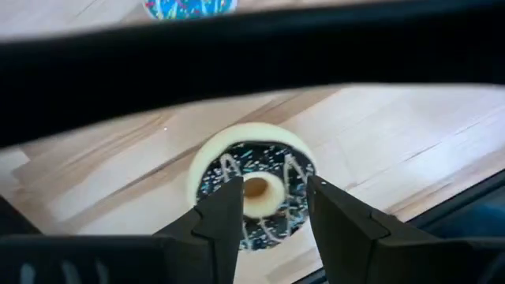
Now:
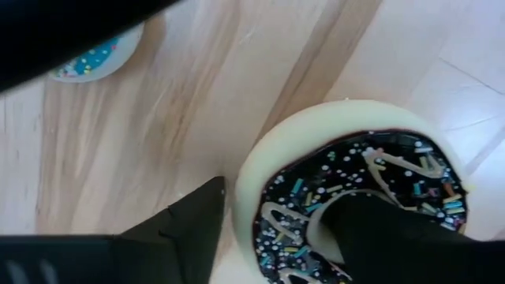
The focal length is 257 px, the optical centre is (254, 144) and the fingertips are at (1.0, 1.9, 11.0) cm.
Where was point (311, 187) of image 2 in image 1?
[253, 158]
